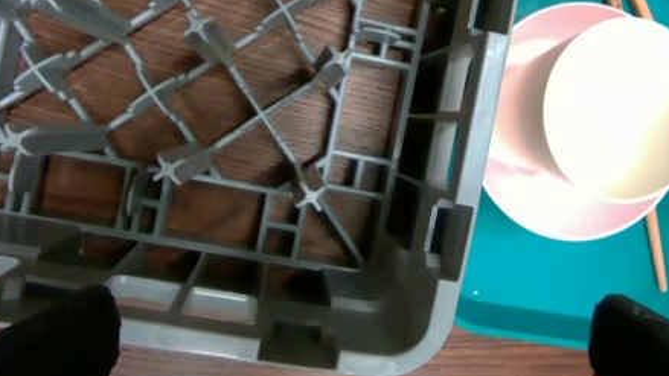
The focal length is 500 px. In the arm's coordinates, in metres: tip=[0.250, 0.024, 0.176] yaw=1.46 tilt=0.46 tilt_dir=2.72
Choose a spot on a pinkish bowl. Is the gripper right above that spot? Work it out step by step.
Pinkish bowl: at (523, 189)
Where the gripper would land: (309, 200)
Gap right in the image ≈ 0.108 m
Gap up in the image ≈ 0.004 m
Image right, in the arm's axes = (cos(yaw), sin(yaw)) = (cos(1.46), sin(1.46)) = (0.111, 0.994)
Image up, in the arm's axes = (-sin(yaw), cos(yaw)) = (-0.994, 0.111)
Move = gap right × image right + gap up × image up = 0.108 × (0.111, 0.994) + 0.004 × (-0.994, 0.111) = (0.008, 0.108) m
Goal = tip + move = (0.250, 0.024) + (0.008, 0.108) = (0.258, 0.132) m
Length of the move = √(0.008² + 0.108²) = 0.108 m
Lined up (within 0.02 m)? 0.108 ≥ 0.02, so no
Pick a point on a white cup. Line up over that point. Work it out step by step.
White cup: at (625, 108)
Where the gripper would land: (309, 200)
Gap right in the image ≈ 0.130 m
Gap up in the image ≈ 0.045 m
Image right, in the arm's axes = (cos(yaw), sin(yaw)) = (cos(1.46), sin(1.46)) = (0.111, 0.994)
Image up, in the arm's axes = (-sin(yaw), cos(yaw)) = (-0.994, 0.111)
Move = gap right × image right + gap up × image up = 0.130 × (0.111, 0.994) + 0.045 × (-0.994, 0.111) = (-0.030, 0.134) m
Goal = tip + move = (0.250, 0.024) + (-0.030, 0.134) = (0.220, 0.158) m
Length of the move = √((-0.030)² + 0.134²) = 0.137 m
Lined up before moving (within 0.02 m)? 0.137 ≥ 0.02, so no
